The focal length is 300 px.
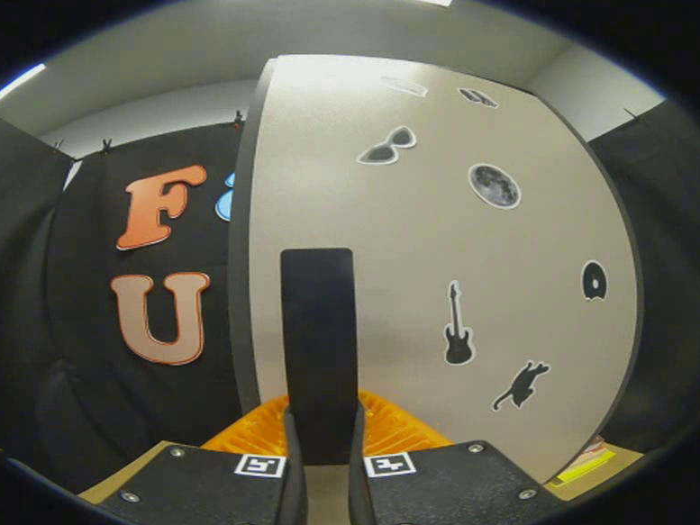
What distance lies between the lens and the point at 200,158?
72.9 cm

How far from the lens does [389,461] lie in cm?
6.4

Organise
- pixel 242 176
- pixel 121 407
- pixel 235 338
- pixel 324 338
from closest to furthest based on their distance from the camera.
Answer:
1. pixel 324 338
2. pixel 235 338
3. pixel 242 176
4. pixel 121 407

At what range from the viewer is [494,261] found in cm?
17.8

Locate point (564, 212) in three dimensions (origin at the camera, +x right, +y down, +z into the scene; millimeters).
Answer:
(187, -52, 194)

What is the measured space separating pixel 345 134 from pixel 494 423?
0.265 metres

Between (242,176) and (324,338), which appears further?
(242,176)

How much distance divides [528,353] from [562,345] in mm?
40

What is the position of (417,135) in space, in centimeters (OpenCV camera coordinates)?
(5.5, -11.4, 20.2)

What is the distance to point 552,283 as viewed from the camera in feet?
0.587

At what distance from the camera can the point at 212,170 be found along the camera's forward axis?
28.92 inches

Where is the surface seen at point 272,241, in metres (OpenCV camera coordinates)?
(-0.046, -0.015, 0.168)

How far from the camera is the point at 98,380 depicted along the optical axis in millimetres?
563

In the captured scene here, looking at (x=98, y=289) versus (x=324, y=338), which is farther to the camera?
(x=98, y=289)

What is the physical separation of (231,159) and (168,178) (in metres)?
0.202

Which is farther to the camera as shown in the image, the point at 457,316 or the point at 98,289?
the point at 98,289

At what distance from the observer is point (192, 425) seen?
615mm

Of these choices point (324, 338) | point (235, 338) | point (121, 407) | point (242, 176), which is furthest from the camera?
point (121, 407)

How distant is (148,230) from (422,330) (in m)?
0.797

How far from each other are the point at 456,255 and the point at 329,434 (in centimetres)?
14.0

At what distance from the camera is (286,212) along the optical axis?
0.175 meters

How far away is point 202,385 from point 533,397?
776 millimetres

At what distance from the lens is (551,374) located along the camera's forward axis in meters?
0.167
